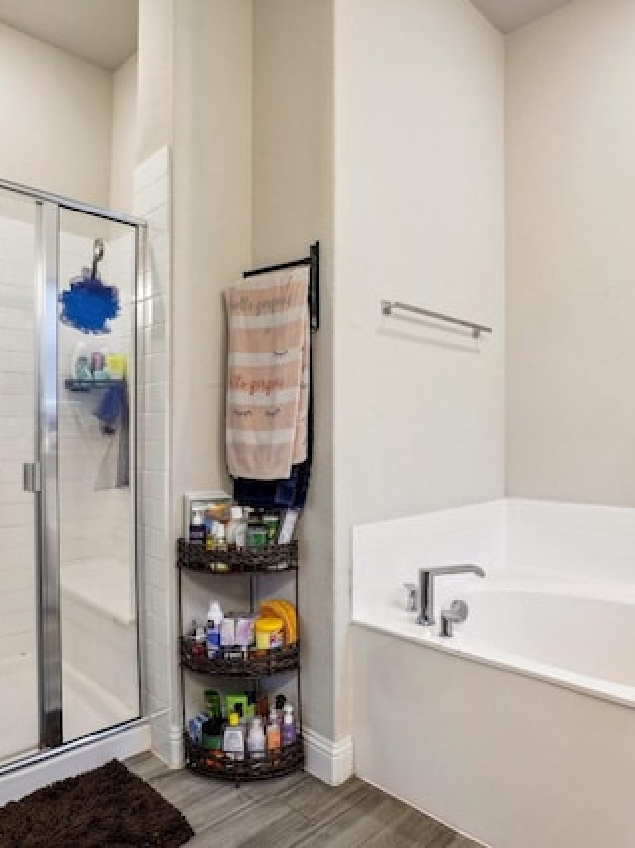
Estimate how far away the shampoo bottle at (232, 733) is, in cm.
183.7
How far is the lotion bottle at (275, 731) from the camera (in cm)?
186.4
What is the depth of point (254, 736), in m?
1.85
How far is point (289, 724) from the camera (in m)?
1.89
